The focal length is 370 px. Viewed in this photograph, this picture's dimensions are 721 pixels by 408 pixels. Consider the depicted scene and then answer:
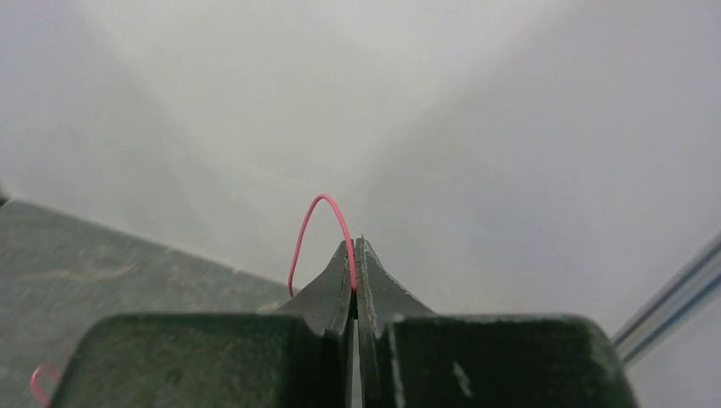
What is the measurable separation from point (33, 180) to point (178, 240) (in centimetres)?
32.4

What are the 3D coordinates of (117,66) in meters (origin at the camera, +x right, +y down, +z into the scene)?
(-0.337, -0.193, 0.509)

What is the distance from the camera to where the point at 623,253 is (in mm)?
452

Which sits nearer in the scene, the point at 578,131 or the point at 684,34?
the point at 684,34

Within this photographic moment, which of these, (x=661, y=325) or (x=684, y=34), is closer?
(x=684, y=34)

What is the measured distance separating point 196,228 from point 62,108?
281 millimetres

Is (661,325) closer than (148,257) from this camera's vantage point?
Yes

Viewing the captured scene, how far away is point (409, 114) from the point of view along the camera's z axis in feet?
1.41

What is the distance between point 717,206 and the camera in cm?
38.9

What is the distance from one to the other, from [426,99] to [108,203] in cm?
63.6

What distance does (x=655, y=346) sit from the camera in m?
0.48

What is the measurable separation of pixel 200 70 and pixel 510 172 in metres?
0.41

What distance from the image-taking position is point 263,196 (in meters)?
0.57

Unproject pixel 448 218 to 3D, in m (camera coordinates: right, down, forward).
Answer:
(0.121, 0.018, 0.497)

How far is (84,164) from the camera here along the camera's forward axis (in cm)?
65.1

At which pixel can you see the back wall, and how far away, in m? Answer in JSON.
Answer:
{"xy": [425, 102], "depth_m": 0.415}

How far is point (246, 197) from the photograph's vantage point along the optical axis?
584 millimetres

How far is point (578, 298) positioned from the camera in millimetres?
511
